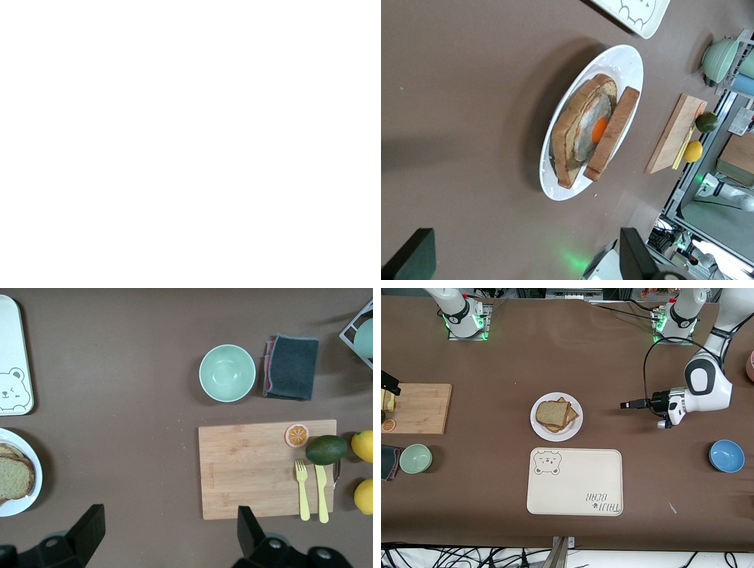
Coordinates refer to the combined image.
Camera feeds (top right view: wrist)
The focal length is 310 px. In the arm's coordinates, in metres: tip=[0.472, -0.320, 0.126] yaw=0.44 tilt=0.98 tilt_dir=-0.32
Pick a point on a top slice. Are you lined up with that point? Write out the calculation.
Top slice: pixel (617, 133)
Spot straight below the gripper: (404, 126)
Gap right in the image ≈ 0.186 m
Gap up in the image ≈ -0.091 m
Image right, in the arm's axes = (cos(yaw), sin(yaw)) = (cos(0.44), sin(0.44)) = (0.905, 0.426)
Image up, in the arm's axes = (-sin(yaw), cos(yaw)) = (-0.426, 0.905)
Move = gap right × image right + gap up × image up = 0.186 × (0.905, 0.426) + (-0.091) × (-0.426, 0.905) = (0.207, -0.003) m
Goal = tip + move = (0.472, -0.320) + (0.207, -0.003) = (0.679, -0.323) m
Length of the move = √(0.207² + (-0.003)²) = 0.207 m
Lined up (within 0.02 m)? 0.207 ≥ 0.02, so no
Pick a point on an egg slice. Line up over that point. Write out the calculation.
Egg slice: pixel (593, 130)
Spot straight below the gripper: (404, 126)
Gap right in the image ≈ 0.195 m
Gap up in the image ≈ -0.115 m
Image right, in the arm's axes = (cos(yaw), sin(yaw)) = (cos(0.44), sin(0.44)) = (0.905, 0.426)
Image up, in the arm's axes = (-sin(yaw), cos(yaw)) = (-0.426, 0.905)
Move = gap right × image right + gap up × image up = 0.195 × (0.905, 0.426) + (-0.115) × (-0.426, 0.905) = (0.225, -0.021) m
Goal = tip + move = (0.472, -0.320) + (0.225, -0.021) = (0.697, -0.341) m
Length of the move = √(0.225² + (-0.021)²) = 0.226 m
Lined up before the move (within 0.02 m)? 0.226 ≥ 0.02, so no
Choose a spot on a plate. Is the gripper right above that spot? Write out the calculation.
Plate: pixel (620, 64)
Spot straight below the gripper: (404, 126)
Gap right in the image ≈ 0.271 m
Gap up in the image ≈ -0.061 m, ignoring height (the point only appears above the landing spot because of the viewpoint)
Image right, in the arm's axes = (cos(yaw), sin(yaw)) = (cos(0.44), sin(0.44)) = (0.905, 0.426)
Image up, in the arm's axes = (-sin(yaw), cos(yaw)) = (-0.426, 0.905)
Move = gap right × image right + gap up × image up = 0.271 × (0.905, 0.426) + (-0.061) × (-0.426, 0.905) = (0.271, 0.060) m
Goal = tip + move = (0.472, -0.320) + (0.271, 0.060) = (0.743, -0.260) m
Length of the move = √(0.271² + 0.060²) = 0.278 m
Lined up (within 0.02 m)? 0.278 ≥ 0.02, so no
